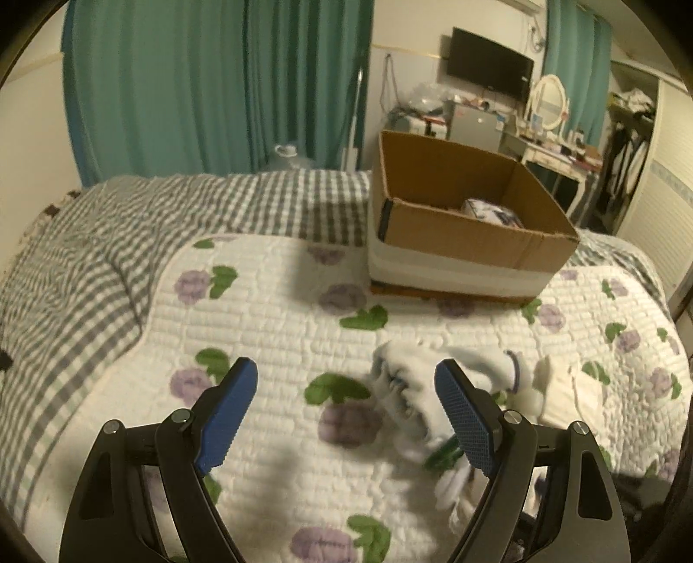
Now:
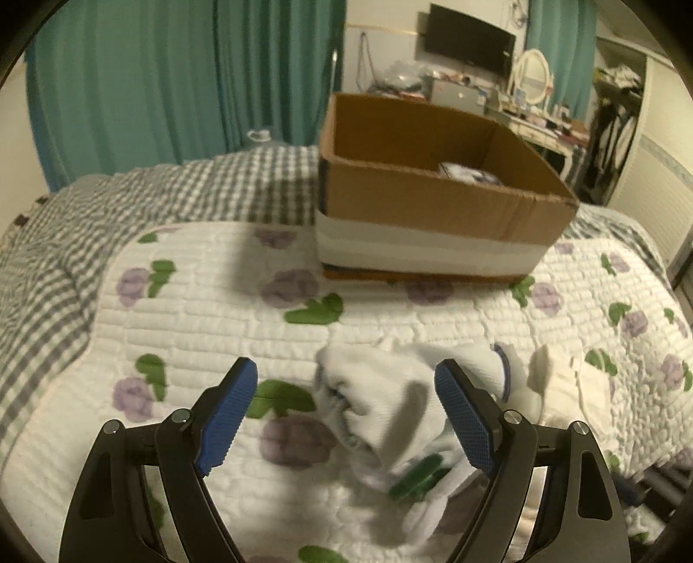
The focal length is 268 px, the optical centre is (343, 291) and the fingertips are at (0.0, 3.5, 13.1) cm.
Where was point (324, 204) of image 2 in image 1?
[384, 234]
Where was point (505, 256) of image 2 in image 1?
[518, 281]
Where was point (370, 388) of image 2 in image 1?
[422, 373]
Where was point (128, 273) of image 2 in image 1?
[187, 274]
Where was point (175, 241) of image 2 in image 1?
[232, 250]
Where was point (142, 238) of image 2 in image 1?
[197, 244]
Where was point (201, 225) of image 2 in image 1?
[256, 237]
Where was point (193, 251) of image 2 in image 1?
[251, 261]
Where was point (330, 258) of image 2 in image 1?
[380, 276]
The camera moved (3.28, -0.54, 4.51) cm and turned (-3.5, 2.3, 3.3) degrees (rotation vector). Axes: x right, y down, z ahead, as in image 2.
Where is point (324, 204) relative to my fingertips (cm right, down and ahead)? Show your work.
Same point in image 1: (384, 234)
Lens distortion: small
Without the rotation = (384, 234) rotated by (3.5, -2.3, -3.3) degrees = (370, 215)
Parallax in x = 370 − 324 = 46 px
Pixels from centre = 370 − 343 = 27 px
Depth = (focal length × move right − pixels from centre × move ahead) / parallax = (268 × 3.28 − 27 × 4.51) / 46 = (879.04 − 121.77) / 46 = 757.27 / 46 = 16.5 cm
Right of the camera ≈ -1.2 cm
Down from the camera ≈ -5.6 cm
Offset = (right, down, depth) − fingertips = (-1.2, -5.6, 16.5) − (0.0, 3.5, 13.1) = (-1.2, -9.1, 3.4) cm
Between the fingers? no
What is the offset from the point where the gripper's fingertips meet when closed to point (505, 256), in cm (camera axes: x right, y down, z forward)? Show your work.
Same point in image 1: (518, 281)
Lens distortion: too large to triangulate
Estimated depth ≈ 19.1 cm
Right of the camera ≈ 13.4 cm
Down from the camera ≈ -2.9 cm
Offset = (right, down, depth) − fingertips = (13.4, -2.9, 19.1) − (0.0, 3.5, 13.1) = (13.4, -6.4, 6.0) cm
Between the fingers? no
